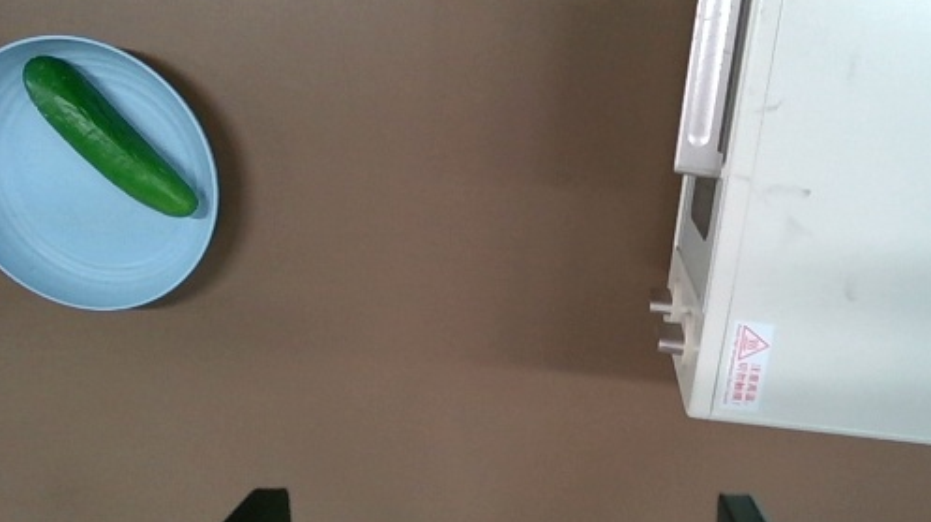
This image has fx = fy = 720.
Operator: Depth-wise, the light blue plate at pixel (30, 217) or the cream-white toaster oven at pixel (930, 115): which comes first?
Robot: The cream-white toaster oven is in front.
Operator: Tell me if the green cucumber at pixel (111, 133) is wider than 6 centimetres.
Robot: no
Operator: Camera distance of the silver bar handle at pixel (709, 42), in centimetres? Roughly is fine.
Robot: Looks like 39 centimetres.
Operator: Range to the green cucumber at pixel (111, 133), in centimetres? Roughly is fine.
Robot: Roughly 56 centimetres.
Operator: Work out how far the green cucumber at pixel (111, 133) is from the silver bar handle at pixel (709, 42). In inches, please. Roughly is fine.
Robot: Just about 18 inches.
